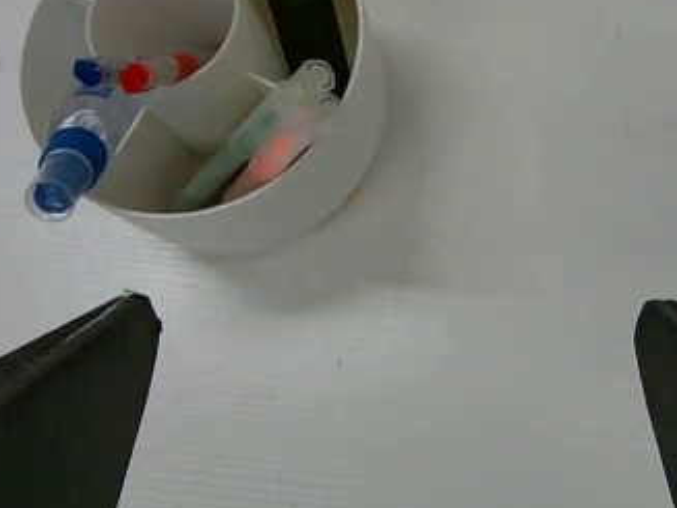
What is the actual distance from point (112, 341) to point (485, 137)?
0.955ft

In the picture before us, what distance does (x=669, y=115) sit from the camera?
0.379 meters

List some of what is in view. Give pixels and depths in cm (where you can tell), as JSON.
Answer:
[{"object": "red pen", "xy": [160, 73]}, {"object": "clear blue-capped tube", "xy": [67, 168]}, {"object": "round white tub", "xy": [326, 189], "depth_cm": 35.5}]

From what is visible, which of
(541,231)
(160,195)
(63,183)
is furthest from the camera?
(541,231)

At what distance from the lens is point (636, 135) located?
38.0 cm

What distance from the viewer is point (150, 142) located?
1.104ft

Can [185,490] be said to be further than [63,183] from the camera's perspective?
Yes

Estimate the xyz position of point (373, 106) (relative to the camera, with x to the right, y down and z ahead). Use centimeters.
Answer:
(1.6, -6.5, 35.6)

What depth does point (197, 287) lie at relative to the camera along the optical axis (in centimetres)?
40.9

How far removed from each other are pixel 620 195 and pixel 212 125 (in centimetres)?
19.0

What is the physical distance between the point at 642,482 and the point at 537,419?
0.166 feet

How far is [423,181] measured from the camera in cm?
39.7

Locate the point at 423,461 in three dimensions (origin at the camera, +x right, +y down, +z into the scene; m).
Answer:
(0.038, 0.092, 0.368)

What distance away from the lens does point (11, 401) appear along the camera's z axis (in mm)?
101

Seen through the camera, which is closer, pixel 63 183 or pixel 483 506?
pixel 63 183

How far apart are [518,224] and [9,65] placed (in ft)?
0.972

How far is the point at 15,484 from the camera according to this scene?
0.102 meters

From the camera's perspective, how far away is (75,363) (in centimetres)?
12.0
